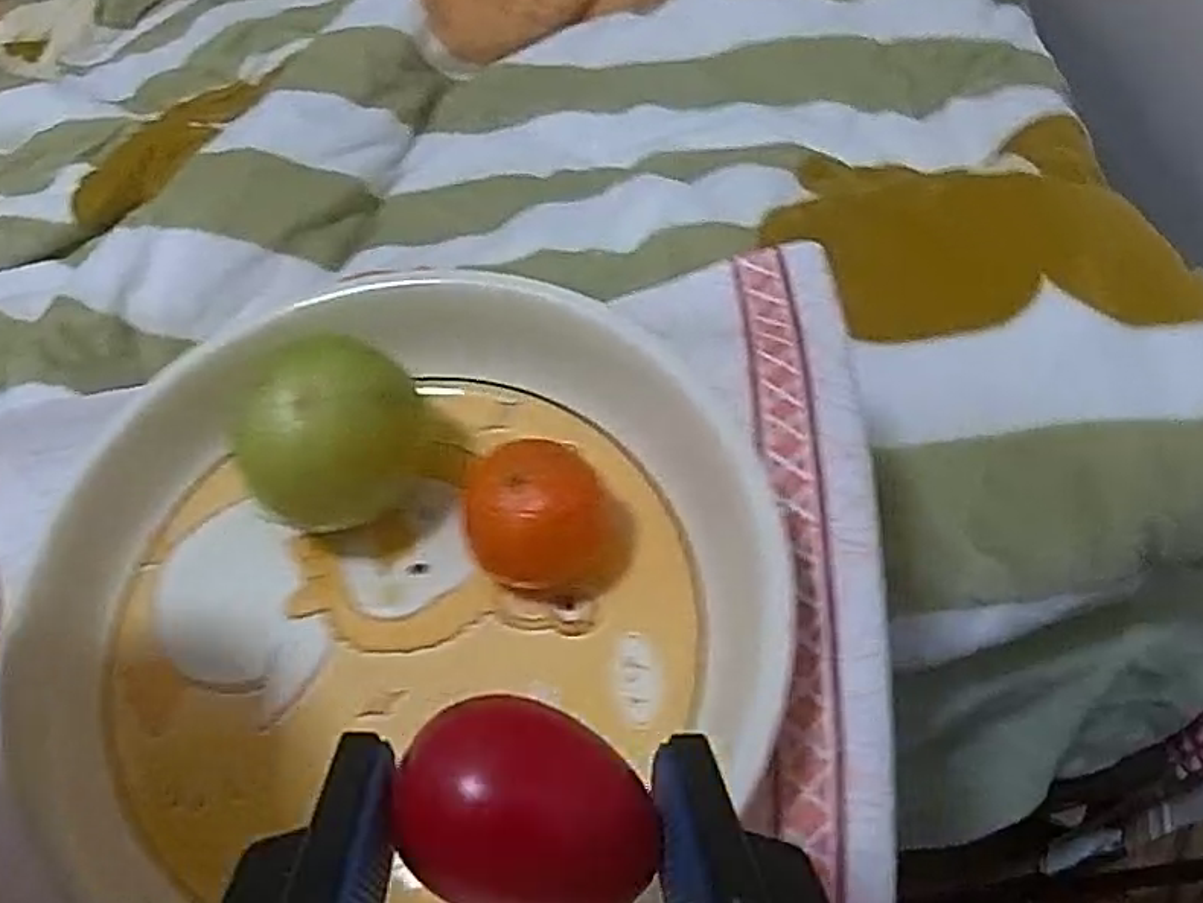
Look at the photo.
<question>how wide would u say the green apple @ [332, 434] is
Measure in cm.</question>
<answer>4.7 cm</answer>
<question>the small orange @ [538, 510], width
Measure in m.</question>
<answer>0.035 m</answer>
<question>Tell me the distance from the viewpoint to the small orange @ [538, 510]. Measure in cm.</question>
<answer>21.6 cm</answer>
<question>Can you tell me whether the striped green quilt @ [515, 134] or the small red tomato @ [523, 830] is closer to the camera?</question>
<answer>The small red tomato</answer>
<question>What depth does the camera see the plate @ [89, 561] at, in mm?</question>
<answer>249 mm</answer>
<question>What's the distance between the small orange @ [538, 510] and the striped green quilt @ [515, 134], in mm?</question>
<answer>503 mm</answer>
